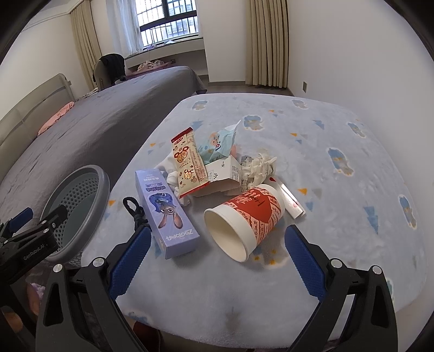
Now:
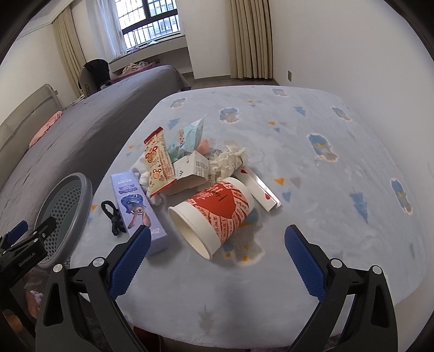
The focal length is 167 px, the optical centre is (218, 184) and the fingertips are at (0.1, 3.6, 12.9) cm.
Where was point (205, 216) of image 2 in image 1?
[247, 220]
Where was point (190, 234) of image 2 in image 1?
[223, 237]
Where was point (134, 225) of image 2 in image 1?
[165, 225]
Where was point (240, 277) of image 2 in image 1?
[267, 279]
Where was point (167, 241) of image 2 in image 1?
[197, 243]
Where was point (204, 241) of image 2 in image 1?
[245, 243]
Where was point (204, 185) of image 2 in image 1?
[236, 190]
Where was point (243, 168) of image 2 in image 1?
[272, 176]
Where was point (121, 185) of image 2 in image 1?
[147, 182]
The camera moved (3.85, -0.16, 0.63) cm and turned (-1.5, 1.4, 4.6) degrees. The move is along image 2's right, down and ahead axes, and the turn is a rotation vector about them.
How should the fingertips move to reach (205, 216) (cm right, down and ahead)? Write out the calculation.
Match in image 1: (247, 220)
Lens distortion: small
Without the rotation = (247, 220) rotated by (1.5, -1.4, -4.6) degrees = (245, 213)
Parallax in x = 245 - 205 = 40 px
Pixels from centre = 245 - 218 = 27 px
Depth = (focal length × move right - pixels from centre × move ahead) / parallax = (167 × 3.85 - 27 × 0.63) / 40 = (642.95 - 17.01) / 40 = 625.94 / 40 = 15.6 cm
Right of the camera = (x - centre x) × depth / focal length = (205 - 218) × 15.6 / 167 = -1.2 cm
Down from the camera = (y - centre y) × depth / focal length = (216 - 184) × 15.6 / 167 = 3.0 cm
From the fingertips = (right, down, depth) - fingertips = (-1.2, 3.0, 15.6) - (0.1, 3.6, 12.9) = (-1.3, -0.6, 2.7) cm
Between the fingers? no
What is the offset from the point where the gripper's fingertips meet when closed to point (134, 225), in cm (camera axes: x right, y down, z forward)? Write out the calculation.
Match in image 1: (165, 225)
Lens distortion: too large to triangulate
Depth ≈ 18.2 cm
Right of the camera ≈ -10.2 cm
Down from the camera ≈ 5.0 cm
From the fingertips = (right, down, depth) - fingertips = (-10.2, 5.0, 18.2) - (0.1, 3.6, 12.9) = (-10.3, 1.4, 5.3) cm
Between the fingers? no
